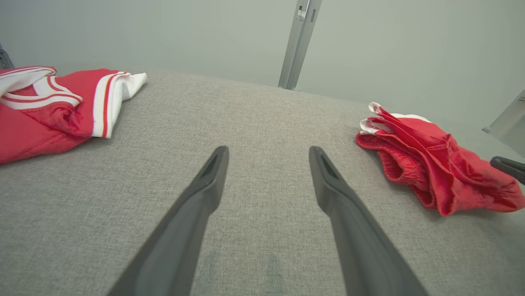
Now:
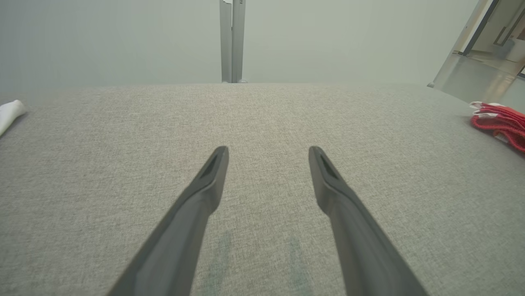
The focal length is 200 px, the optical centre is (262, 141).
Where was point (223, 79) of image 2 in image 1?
[279, 85]
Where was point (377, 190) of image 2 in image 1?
[404, 199]
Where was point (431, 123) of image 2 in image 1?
hidden
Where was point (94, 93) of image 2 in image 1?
[191, 79]
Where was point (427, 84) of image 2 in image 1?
[482, 128]
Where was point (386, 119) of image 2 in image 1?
hidden
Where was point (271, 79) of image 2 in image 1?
[322, 91]
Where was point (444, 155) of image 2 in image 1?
hidden
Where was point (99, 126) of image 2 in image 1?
[200, 104]
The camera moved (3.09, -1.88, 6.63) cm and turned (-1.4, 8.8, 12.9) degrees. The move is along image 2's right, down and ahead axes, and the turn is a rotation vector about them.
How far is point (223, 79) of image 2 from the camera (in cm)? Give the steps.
Same point in image 1: (279, 85)
Lens distortion: small
Corrected for the turn = (279, 85) rotated by (1.4, -8.8, -12.9) degrees = (235, 81)
Shift in x = 235 - 223 = 12 px
Pixels from centre = 235 - 262 = -27 px
Depth = (focal length * move right - pixels from centre * move ahead) / shift = (200 * 3.09 - (-27) * 6.63) / 12 = (618 - (-179.01)) / 12 = 797.01 / 12 = 66.4 cm
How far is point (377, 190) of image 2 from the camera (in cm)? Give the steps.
Same point in image 1: (404, 199)
Lens distortion: small
Corrected for the turn = (404, 199) rotated by (1.4, -8.8, -12.9) degrees = (369, 162)
Shift in y = 162 - 190 = -28 px
Pixels from centre = 162 - 141 = 21 px
Depth = (focal length * move down - pixels from centre * move ahead) / shift = (200 * (-1.88) - 21 * 6.63) / (-28) = (-376 - 139.23) / (-28) = -515.23 / (-28) = 18.4 cm
